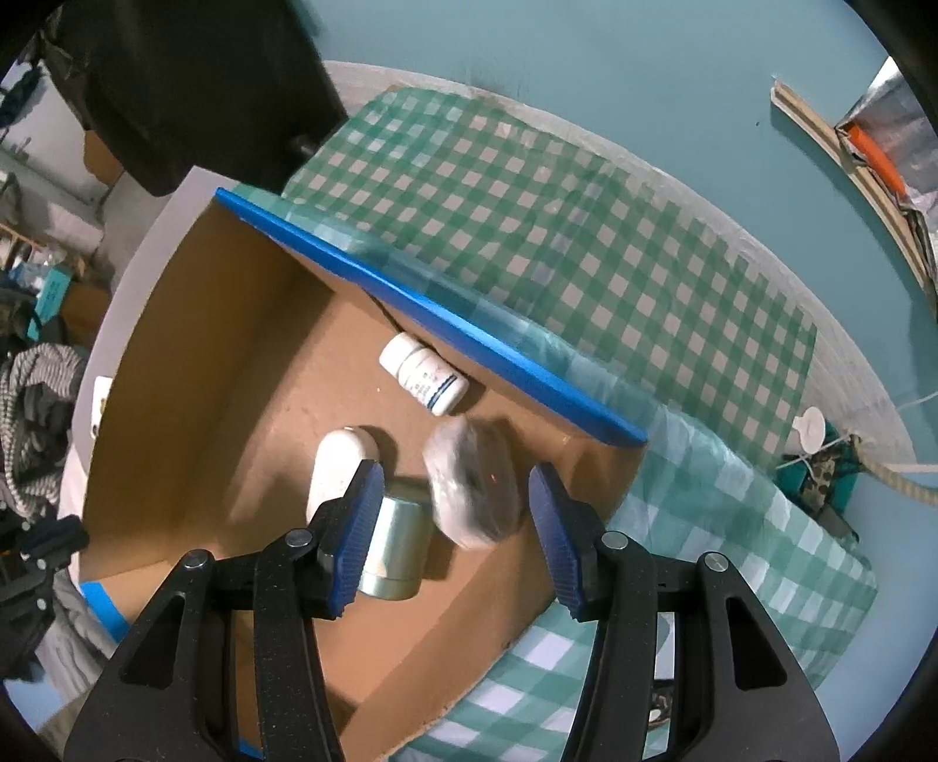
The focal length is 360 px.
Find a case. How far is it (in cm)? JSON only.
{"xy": [340, 469], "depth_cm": 19.7}
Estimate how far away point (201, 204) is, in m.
0.279
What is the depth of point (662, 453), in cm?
20.5
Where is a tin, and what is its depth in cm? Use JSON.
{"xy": [396, 548], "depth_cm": 18.0}
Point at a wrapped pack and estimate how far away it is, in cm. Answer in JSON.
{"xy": [472, 484], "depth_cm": 19.2}
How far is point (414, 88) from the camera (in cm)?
65.7
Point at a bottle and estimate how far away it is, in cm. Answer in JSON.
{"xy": [424, 381], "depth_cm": 20.2}
